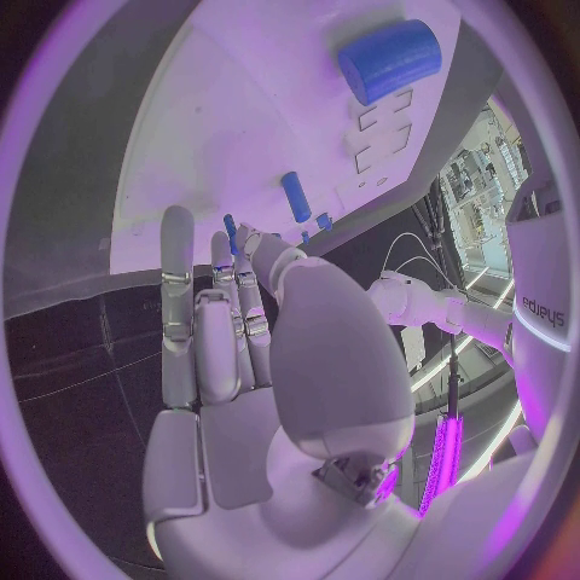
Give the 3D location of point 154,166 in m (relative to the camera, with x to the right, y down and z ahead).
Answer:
(-0.089, -0.067, 0.077)

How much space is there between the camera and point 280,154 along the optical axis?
12.5 centimetres

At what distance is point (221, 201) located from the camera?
150 millimetres

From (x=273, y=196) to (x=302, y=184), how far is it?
0.120 feet

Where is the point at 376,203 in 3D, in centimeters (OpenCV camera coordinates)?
(24.1, -18.0, 36.4)

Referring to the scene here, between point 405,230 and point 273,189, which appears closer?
point 273,189

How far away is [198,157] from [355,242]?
75.0 centimetres

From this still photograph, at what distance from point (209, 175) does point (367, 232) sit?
0.74m

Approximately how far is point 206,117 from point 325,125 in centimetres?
9.5

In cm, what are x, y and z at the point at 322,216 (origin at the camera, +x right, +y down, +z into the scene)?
(6.7, -10.3, 27.4)

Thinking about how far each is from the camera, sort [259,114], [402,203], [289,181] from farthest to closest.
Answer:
[402,203] → [289,181] → [259,114]

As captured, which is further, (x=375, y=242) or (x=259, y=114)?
(x=375, y=242)

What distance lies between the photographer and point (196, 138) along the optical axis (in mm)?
79

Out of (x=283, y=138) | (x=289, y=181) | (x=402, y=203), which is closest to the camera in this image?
(x=283, y=138)

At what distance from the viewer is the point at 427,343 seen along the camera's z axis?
955mm

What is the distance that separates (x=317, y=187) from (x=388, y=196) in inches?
10.78

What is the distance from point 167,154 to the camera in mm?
77

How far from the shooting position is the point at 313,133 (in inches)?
4.48

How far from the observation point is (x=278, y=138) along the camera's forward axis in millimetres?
108

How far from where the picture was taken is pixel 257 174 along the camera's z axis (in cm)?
13.8

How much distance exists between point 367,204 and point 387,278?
0.15 metres

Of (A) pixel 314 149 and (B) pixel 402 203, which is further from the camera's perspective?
(B) pixel 402 203

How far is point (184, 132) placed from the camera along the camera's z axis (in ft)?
0.23
